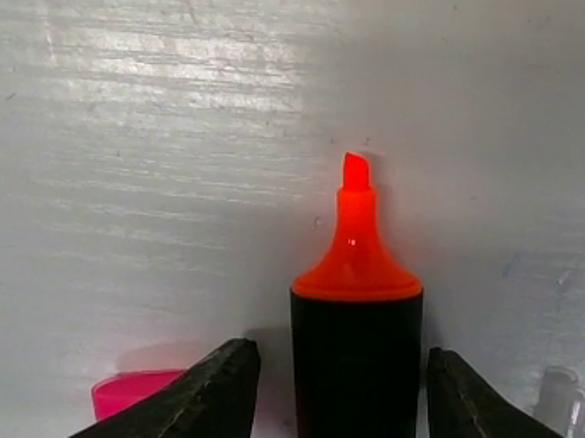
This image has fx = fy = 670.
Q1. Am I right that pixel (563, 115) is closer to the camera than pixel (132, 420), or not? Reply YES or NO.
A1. NO

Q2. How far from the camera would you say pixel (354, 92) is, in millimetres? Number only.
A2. 139

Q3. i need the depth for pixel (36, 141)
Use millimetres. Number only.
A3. 149

